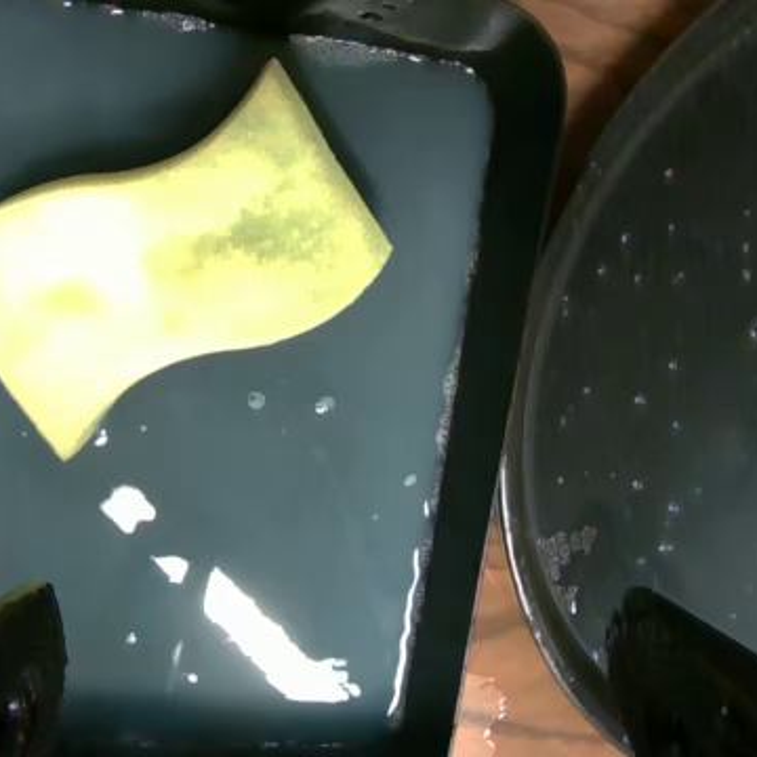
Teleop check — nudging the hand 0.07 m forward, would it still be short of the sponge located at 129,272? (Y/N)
Y

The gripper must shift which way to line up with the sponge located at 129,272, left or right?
left

